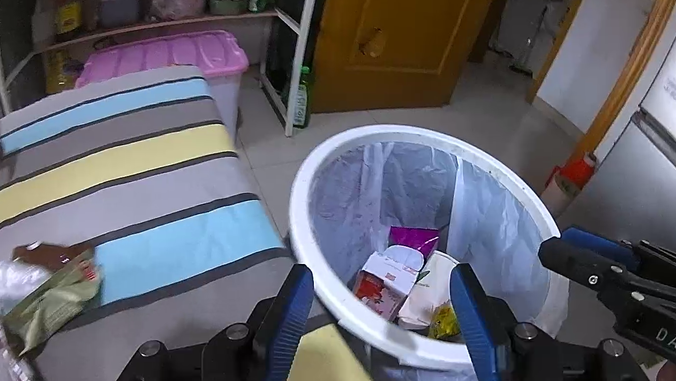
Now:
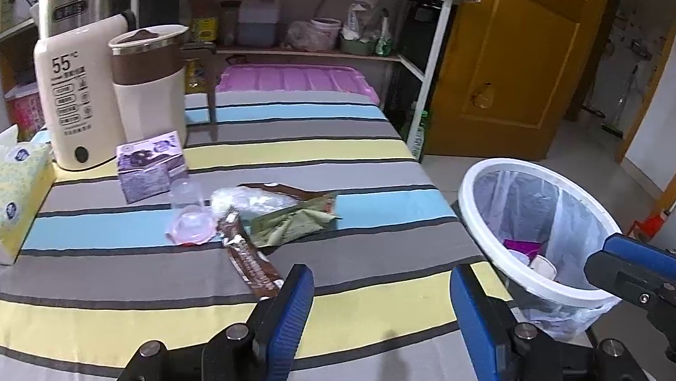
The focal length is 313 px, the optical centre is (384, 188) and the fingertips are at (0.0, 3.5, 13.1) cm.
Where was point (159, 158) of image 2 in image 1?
out of view
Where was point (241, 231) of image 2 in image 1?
[6, 330]
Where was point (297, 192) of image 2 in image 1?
[58, 251]
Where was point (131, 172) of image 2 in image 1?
out of view
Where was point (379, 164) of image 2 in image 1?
[176, 171]
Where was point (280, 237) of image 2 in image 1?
[38, 332]
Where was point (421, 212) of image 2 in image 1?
[220, 250]
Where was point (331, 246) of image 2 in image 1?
[93, 336]
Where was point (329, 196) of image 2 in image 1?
[86, 255]
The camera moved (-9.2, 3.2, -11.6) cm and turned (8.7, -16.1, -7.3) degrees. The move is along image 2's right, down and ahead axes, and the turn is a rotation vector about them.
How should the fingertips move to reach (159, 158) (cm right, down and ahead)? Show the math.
Same point in image 1: out of view, so can't triangulate
Depth: about 23.2 cm
Right of the camera: about -20.7 cm
Down from the camera: about -2.7 cm
Offset = (right, down, depth) - fingertips = (-20.7, -2.7, 23.2) - (0.0, 3.5, 13.1) = (-20.7, -6.2, 10.1) cm
Between the fingers? no
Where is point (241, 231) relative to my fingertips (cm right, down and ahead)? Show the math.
Same point in image 1: (6, 330)
Lens distortion: too large to triangulate
Depth: about 21.4 cm
Right of the camera: about -10.6 cm
Down from the camera: about 3.2 cm
Offset = (right, down, depth) - fingertips = (-10.6, 3.2, 21.4) - (0.0, 3.5, 13.1) = (-10.6, -0.3, 8.3) cm
Between the fingers? no
